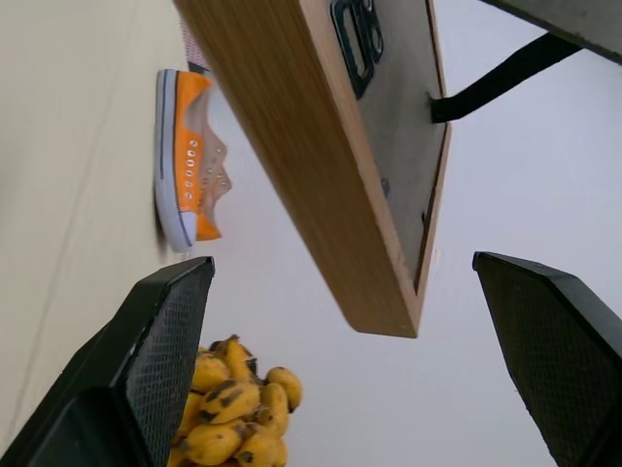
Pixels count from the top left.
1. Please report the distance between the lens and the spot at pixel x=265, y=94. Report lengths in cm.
9.2 cm
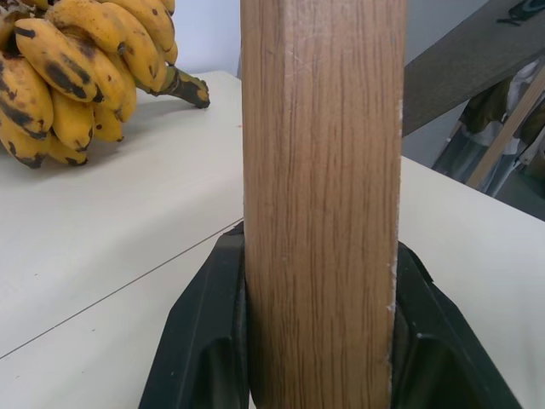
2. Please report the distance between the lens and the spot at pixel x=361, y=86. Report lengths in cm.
6.3 cm
